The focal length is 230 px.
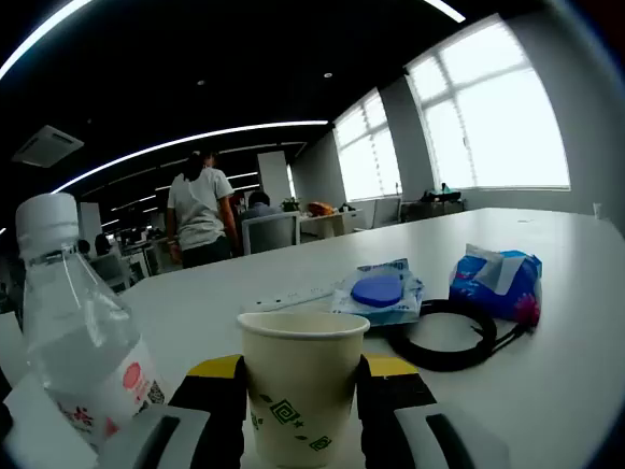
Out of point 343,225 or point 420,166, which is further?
point 343,225

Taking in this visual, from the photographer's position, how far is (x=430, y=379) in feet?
0.49

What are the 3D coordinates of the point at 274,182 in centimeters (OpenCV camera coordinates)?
(-95.4, -133.8, 565.2)

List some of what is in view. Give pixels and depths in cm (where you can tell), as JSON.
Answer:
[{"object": "blue disc", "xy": [379, 292], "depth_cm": 30.6}, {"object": "water bottle", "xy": [74, 339]}, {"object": "paper cup", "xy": [300, 385], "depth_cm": 8.0}]

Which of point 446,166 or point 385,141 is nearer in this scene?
point 446,166

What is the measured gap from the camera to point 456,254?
0.49 metres

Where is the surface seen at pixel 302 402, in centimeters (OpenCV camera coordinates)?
(-0.4, 7.3, 7.9)

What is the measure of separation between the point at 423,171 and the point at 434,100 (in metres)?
1.13

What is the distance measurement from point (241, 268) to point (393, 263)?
1.630 feet

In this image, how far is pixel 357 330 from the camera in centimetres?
9.1

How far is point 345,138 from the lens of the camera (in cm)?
500.1

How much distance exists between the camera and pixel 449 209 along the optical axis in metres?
2.23

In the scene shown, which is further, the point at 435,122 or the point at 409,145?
the point at 409,145

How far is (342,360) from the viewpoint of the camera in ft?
0.28

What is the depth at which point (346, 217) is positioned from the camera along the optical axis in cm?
380.1

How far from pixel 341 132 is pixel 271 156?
189.9 centimetres

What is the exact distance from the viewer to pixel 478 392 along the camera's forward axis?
0.373ft

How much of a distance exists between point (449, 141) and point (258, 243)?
2.76 meters
